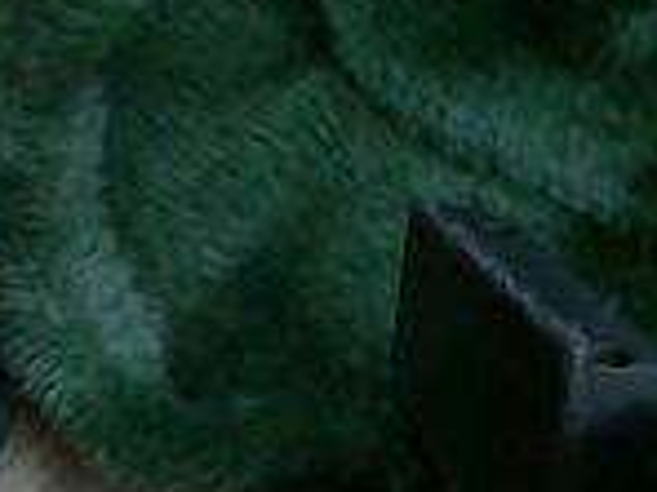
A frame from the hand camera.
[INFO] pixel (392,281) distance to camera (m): 0.11
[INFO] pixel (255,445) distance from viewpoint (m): 0.09
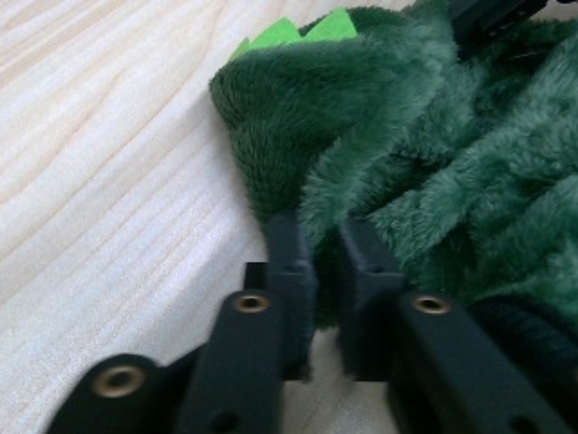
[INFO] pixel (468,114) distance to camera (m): 0.12
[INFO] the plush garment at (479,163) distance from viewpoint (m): 0.10
